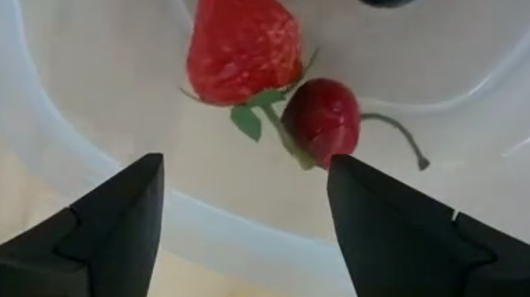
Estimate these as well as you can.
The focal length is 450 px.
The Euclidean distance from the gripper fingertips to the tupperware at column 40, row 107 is 9 centimetres.
